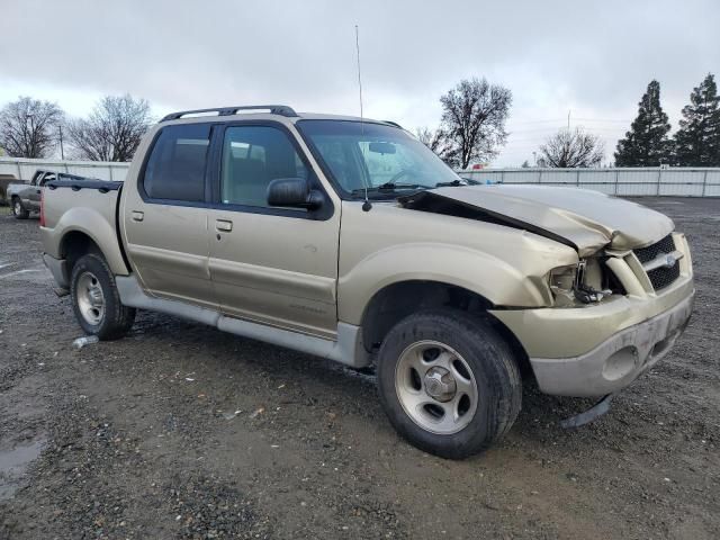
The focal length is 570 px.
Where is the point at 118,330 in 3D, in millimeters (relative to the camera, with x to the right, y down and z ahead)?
(-2271, 567, 5328)

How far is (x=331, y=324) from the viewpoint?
363cm

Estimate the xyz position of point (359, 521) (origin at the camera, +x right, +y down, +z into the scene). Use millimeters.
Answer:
(-3, 1179, 2654)

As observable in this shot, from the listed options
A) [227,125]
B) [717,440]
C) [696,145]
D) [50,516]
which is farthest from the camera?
[696,145]

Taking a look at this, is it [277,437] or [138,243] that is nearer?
[277,437]

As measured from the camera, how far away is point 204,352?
5078 mm

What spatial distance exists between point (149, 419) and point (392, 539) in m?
1.97

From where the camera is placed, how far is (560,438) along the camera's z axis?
3463 millimetres

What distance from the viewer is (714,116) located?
192 ft

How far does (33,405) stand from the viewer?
3.97m

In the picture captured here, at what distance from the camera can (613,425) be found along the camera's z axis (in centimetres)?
360

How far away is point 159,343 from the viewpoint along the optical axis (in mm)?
5363

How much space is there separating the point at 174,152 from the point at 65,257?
188 cm

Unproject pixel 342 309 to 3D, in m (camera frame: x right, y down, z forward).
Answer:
(-0.11, 0.25, 3.50)

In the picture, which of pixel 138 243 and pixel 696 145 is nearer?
pixel 138 243

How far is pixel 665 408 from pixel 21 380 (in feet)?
15.6

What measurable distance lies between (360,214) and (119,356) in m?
2.91

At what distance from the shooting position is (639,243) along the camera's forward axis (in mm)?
3021

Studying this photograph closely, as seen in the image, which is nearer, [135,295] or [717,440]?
[717,440]

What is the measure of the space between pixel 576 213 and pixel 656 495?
4.87 ft

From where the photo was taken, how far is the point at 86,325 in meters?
5.48

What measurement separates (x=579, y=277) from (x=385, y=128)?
2.21 metres

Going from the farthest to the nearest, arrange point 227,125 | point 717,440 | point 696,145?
1. point 696,145
2. point 227,125
3. point 717,440
